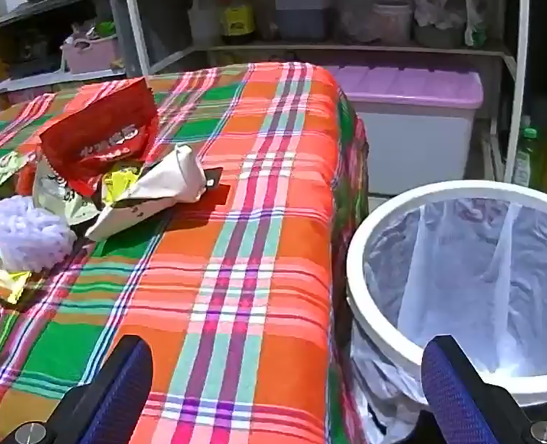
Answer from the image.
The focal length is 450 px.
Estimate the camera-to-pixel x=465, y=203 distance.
16.2 inches.
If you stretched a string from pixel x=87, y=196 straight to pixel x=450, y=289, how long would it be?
14.5 inches.
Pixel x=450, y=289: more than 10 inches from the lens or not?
Yes.
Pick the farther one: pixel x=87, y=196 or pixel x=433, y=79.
Pixel x=433, y=79.
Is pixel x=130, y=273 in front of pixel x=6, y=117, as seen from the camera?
Yes.
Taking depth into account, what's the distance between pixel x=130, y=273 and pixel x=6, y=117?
22.9 inches.
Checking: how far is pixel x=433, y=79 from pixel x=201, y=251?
40.2 inches.
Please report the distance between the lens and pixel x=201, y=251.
11.6 inches.
